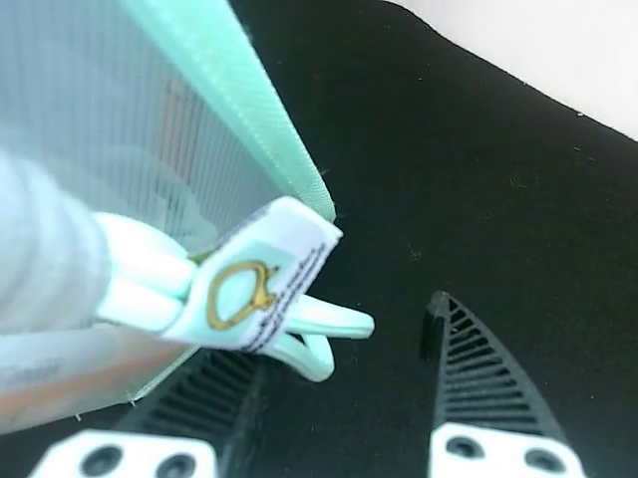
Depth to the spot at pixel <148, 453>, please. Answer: approximately 7.2 cm
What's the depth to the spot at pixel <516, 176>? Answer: approximately 26.8 cm
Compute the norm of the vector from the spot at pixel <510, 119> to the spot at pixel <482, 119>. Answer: approximately 1.7 cm
